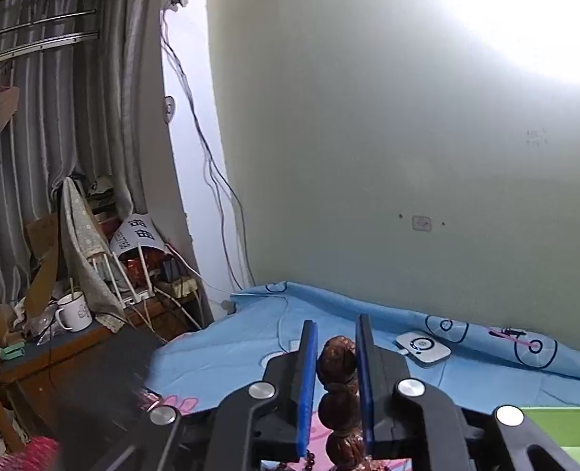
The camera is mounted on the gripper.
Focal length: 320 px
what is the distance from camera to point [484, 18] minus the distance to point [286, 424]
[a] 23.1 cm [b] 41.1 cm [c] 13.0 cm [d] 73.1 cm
[a] 23.1 cm
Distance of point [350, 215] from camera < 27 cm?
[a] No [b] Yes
[a] No
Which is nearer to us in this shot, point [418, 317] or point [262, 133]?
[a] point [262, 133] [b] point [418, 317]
[b] point [418, 317]
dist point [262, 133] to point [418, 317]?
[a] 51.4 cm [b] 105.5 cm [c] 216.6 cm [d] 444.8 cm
[a] 51.4 cm
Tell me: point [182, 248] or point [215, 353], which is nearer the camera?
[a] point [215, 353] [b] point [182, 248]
[a] point [215, 353]
